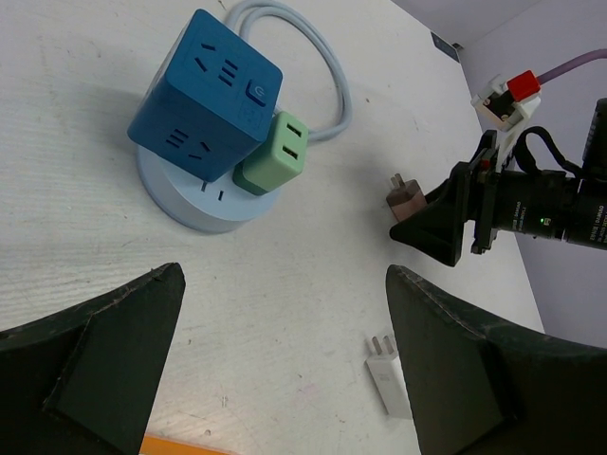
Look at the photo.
1. Would a student be correct in claiming the camera is closer to the blue cube socket than to the white plug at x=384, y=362?
yes
2. If you numbered the blue cube socket and the white plug from left to right, which would get number 1: the white plug or the blue cube socket?
the blue cube socket
3. Before grasping, the arm should get the blue cube socket into the image centre. Should the camera yaw right or left?
left
4. If you subtract the horizontal image position of the green adapter from that of the white plug, measured from the left edge, is the result positive?
yes
5. Moving straight from the camera at a steady speed, which of the white plug or the blue cube socket would be reached later?
the white plug
